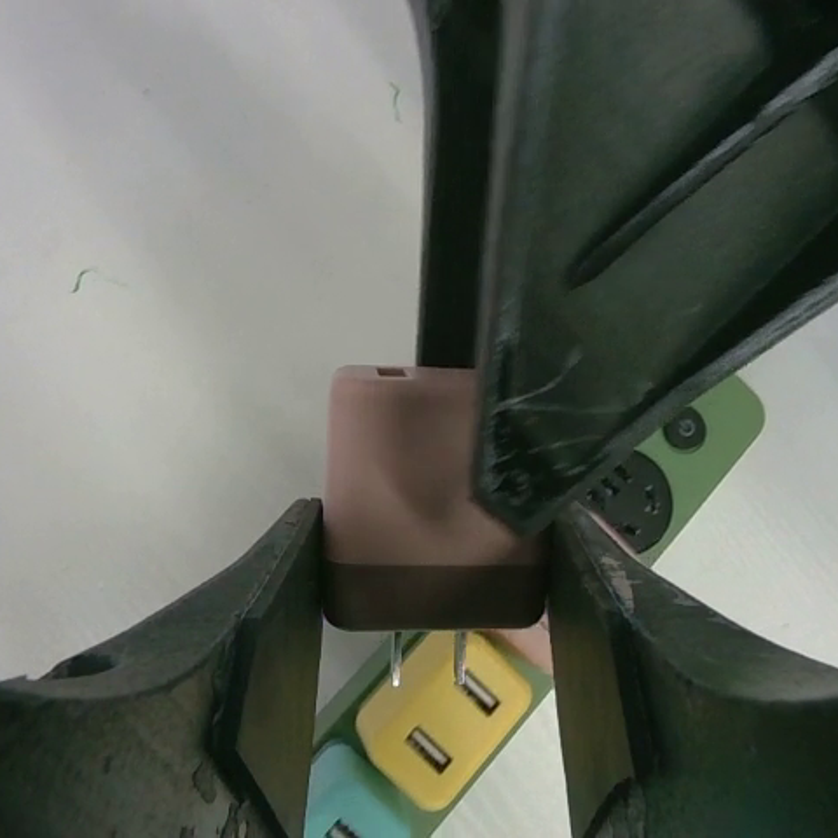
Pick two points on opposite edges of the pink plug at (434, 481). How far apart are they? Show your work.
True span: about 4.5 cm
Opposite edges: (434, 369), (434, 629)
Span in pixels = 629 - 369 = 260 px
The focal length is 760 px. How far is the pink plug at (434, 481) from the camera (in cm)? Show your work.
Depth = focal length * true span / span in pixels = 760 * 4.5 / 260 = 13.2 cm
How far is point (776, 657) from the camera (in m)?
0.076
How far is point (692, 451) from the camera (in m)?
0.262
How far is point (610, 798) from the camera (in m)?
0.090
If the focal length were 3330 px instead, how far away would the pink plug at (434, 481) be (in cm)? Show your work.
Depth = focal length * true span / span in pixels = 3330 * 4.5 / 260 = 57.6 cm
